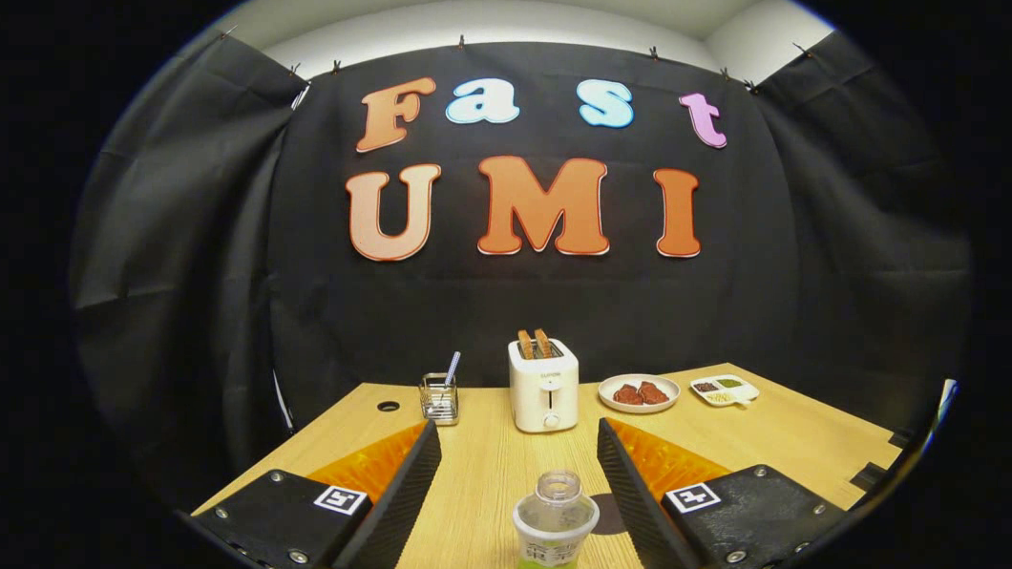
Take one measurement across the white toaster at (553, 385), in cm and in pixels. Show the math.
Actual size ~ 12.0 cm
Opposite edges: (510, 387), (577, 384)
Size in pixels = sqrt((577 - 510)**2 + (387 - 384)**2) = 67 px
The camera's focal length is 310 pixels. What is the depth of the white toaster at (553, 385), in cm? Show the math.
Depth = focal length * actual size / size in pixels = 310 * 12.0 / 67 = 55.5 cm
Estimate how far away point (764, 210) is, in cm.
87.5
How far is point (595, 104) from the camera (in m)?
0.80
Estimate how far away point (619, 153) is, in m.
0.81
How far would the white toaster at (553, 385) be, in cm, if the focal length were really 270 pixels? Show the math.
Depth = focal length * actual size / size in pixels = 270 * 12.0 / 67 = 48.4 cm
